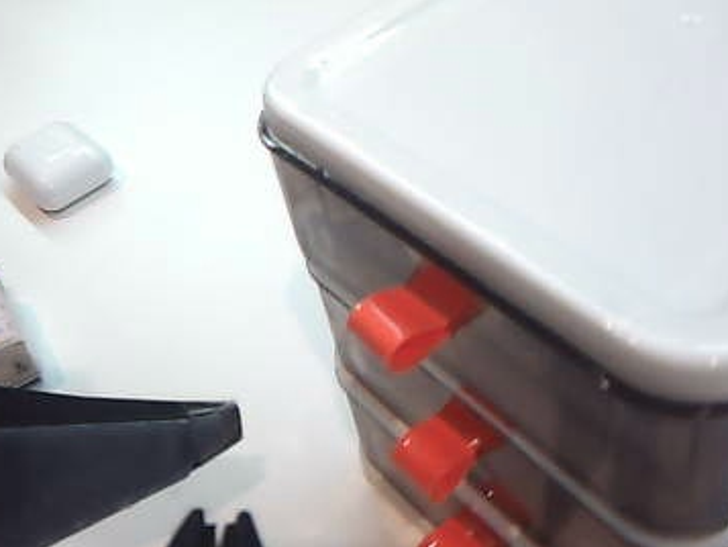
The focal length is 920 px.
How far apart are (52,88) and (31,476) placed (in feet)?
1.250

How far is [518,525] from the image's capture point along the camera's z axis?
0.248m

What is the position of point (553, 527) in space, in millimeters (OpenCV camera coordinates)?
(45, 60, 230)

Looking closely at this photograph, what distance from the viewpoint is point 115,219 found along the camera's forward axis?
448mm

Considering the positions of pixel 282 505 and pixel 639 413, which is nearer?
pixel 639 413

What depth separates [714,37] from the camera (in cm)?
21.1

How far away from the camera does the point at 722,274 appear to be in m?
0.163

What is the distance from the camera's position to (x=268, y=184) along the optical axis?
44.8 centimetres

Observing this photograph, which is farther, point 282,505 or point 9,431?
point 282,505

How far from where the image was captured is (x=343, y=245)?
22.9 cm

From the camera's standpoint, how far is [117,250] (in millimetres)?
432

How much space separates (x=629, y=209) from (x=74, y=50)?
476 millimetres

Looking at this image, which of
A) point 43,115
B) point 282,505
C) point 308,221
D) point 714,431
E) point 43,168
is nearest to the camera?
point 714,431

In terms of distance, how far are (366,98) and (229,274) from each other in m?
0.206

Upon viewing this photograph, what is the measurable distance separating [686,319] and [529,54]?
0.085 m

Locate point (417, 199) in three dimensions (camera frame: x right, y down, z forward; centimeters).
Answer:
(1.1, -1.5, 19.0)

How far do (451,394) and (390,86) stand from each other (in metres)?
0.083

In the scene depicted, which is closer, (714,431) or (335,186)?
(714,431)

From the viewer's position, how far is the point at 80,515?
22.3 cm

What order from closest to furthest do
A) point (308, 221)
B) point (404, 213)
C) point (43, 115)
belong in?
point (404, 213) → point (308, 221) → point (43, 115)

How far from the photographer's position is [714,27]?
0.214 m

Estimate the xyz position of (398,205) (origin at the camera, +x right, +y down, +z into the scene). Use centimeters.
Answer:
(0.7, -1.4, 19.3)
